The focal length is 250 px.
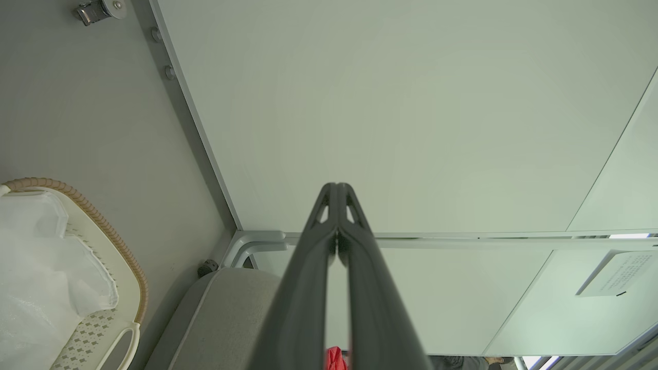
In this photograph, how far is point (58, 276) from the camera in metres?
0.351

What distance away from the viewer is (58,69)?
38.5 cm
